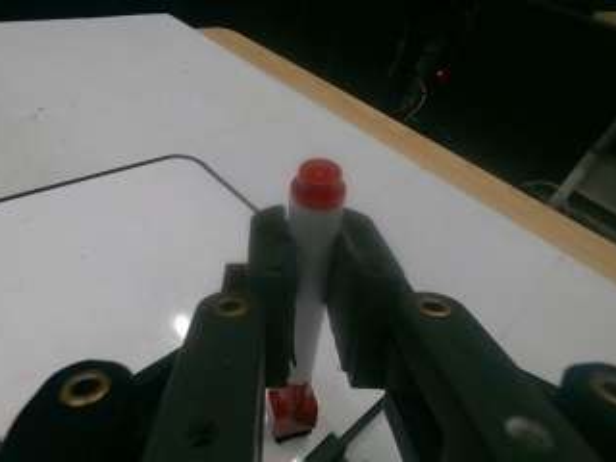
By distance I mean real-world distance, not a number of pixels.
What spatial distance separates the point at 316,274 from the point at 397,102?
1825 millimetres

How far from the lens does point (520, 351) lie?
231 mm

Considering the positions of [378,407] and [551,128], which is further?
[551,128]

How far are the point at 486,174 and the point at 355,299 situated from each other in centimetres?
38.9

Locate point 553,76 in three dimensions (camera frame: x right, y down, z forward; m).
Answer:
(0.804, -0.511, 1.442)

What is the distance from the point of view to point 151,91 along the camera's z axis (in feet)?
1.169

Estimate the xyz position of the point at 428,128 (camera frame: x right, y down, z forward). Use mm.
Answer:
(517, -447, 1861)

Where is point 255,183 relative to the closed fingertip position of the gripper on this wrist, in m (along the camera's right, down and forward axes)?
(-0.036, -0.039, 0.175)

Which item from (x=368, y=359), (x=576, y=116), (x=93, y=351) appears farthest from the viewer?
(x=576, y=116)

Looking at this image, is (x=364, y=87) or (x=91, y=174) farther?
(x=364, y=87)

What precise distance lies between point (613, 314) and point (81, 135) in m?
0.369

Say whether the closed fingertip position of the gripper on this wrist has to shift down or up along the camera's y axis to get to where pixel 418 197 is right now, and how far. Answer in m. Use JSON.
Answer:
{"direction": "up", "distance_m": 0.032}

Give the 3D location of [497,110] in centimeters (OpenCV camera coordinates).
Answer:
(70.4, -45.0, 162.1)

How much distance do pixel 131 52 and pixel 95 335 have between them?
339mm

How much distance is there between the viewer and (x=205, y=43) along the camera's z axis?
474mm

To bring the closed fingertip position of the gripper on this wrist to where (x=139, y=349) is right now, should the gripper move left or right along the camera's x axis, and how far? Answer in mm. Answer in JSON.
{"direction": "left", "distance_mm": 70}

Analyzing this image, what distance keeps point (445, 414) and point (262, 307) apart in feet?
0.104

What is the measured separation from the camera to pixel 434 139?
185.6 centimetres

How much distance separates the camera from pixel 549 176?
152.0 centimetres

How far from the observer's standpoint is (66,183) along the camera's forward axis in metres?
0.237

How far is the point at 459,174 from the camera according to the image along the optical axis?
0.409 metres

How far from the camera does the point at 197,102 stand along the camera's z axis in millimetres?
360

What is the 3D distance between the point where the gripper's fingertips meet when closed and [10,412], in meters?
0.123

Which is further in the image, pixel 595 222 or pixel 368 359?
pixel 595 222

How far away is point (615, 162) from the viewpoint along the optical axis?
1.380 m

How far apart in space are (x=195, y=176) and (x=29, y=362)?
0.152 metres

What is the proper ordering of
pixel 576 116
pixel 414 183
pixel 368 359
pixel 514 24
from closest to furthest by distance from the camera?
1. pixel 368 359
2. pixel 414 183
3. pixel 576 116
4. pixel 514 24
